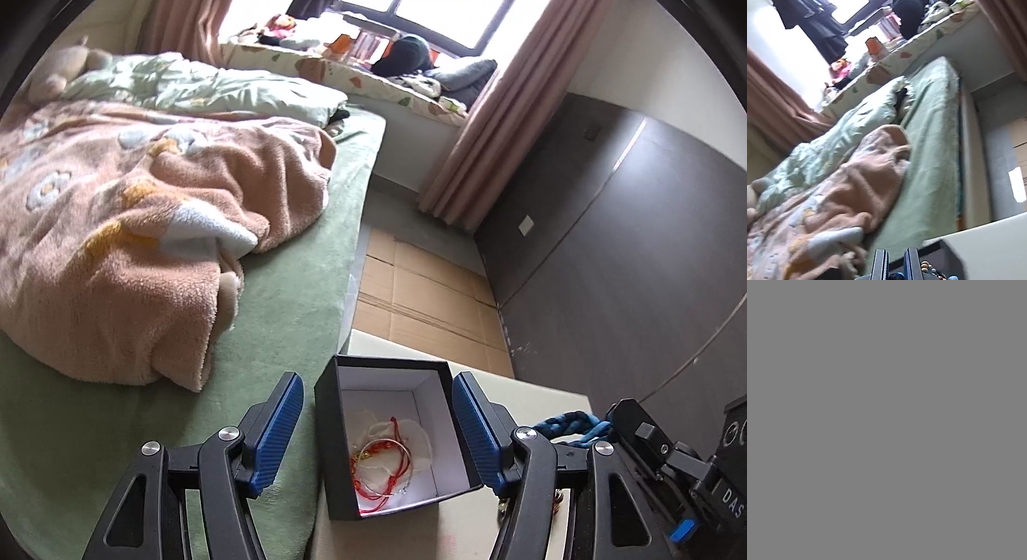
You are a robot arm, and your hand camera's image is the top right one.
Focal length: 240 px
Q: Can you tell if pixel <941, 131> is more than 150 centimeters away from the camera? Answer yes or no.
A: No.
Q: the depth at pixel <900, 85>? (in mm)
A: 1073 millimeters.
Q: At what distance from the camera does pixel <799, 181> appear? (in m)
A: 1.093 meters.
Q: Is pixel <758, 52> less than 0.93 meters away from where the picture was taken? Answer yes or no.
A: No.
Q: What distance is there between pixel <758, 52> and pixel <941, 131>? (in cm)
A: 201.1 centimeters.
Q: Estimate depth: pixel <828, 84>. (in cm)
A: 237.0 centimeters.
